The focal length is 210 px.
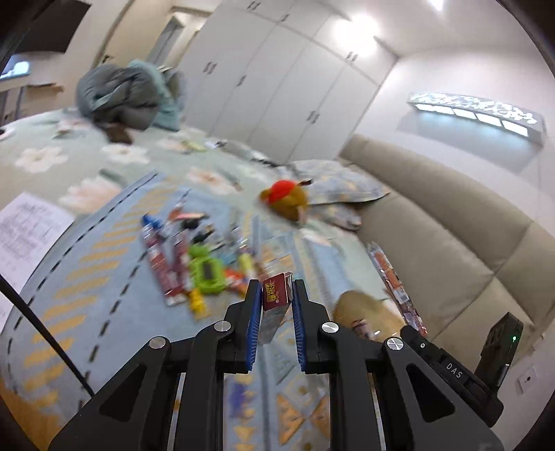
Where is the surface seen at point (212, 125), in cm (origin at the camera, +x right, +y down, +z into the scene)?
(-67.9, -114.9, 202.9)

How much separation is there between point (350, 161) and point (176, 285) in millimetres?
1621

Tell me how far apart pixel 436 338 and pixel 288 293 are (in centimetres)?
72.5

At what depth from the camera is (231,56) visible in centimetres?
164.4

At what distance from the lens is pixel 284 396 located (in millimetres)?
242

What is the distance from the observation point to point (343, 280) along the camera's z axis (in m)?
0.64

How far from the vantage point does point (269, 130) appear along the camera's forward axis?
6.996ft

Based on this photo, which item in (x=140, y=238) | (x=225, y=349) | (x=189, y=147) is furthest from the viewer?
(x=189, y=147)

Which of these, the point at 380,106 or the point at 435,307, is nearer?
the point at 435,307

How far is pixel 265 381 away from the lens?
0.25m

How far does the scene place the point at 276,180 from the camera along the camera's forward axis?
126.1 centimetres

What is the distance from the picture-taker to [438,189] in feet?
2.44

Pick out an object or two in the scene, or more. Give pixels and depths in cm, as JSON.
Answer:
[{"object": "dark-red box", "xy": [276, 295], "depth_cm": 11.2}]

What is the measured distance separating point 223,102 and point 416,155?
1.90 meters

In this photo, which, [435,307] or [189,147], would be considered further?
[189,147]

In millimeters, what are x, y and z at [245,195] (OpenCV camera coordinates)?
(-116, -139, 809)

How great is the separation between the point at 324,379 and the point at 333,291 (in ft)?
0.93

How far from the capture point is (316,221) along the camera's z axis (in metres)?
1.00
